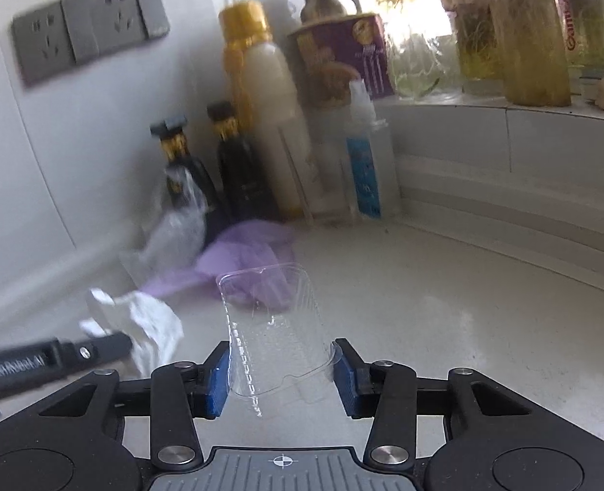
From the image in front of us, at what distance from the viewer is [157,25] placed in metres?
0.319

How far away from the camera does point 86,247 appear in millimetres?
347

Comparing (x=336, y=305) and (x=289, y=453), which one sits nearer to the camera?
(x=289, y=453)

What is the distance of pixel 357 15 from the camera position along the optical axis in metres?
0.327

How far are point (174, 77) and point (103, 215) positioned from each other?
172 millimetres

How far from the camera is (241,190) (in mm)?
357

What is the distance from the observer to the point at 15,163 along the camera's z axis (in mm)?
283

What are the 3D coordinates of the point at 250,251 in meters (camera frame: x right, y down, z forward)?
(-0.044, 0.005, 0.312)

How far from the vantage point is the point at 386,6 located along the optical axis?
30.3cm

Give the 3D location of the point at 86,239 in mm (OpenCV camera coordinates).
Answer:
(-233, -9, 347)

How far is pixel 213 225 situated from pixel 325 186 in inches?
4.81

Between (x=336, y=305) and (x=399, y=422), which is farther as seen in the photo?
(x=336, y=305)

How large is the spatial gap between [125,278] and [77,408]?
328 millimetres

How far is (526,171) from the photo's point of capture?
234mm

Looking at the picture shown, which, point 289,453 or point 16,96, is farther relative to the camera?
point 16,96

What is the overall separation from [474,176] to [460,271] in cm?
8.1

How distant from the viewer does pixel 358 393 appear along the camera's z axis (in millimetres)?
89

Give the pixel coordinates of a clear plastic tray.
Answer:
[271,324]
